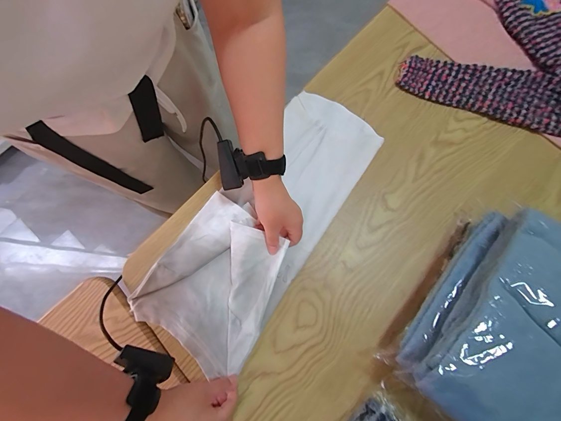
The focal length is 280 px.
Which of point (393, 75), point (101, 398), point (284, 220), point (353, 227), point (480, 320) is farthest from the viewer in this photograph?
point (393, 75)

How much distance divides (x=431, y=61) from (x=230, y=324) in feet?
1.963

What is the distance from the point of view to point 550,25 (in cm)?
53.9

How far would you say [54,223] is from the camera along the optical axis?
1287mm

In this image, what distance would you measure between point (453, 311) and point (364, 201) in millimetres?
211

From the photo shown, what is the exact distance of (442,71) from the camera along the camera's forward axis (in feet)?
1.711

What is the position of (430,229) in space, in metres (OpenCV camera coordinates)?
(0.251, 0.032, 0.469)

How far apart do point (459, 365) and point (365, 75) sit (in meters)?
0.508

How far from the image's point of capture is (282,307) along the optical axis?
45.2 centimetres

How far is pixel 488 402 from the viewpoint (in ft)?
0.932

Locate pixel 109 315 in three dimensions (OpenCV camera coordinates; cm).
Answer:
(-27.1, 16.6, 44.4)

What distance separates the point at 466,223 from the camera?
454mm

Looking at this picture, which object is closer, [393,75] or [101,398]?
[101,398]

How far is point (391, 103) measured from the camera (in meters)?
0.532

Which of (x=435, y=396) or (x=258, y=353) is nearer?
(x=435, y=396)

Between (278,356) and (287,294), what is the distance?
92 mm

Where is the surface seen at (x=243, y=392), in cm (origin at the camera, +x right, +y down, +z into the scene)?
(-5.5, 27.3, 42.0)

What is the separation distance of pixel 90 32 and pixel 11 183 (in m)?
1.614

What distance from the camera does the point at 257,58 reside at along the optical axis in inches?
12.01

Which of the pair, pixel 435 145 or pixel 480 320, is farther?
pixel 435 145

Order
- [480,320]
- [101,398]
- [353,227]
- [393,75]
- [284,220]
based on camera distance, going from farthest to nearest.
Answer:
[393,75], [353,227], [284,220], [480,320], [101,398]

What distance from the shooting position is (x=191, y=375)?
0.430 meters

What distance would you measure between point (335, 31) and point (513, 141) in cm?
129.4
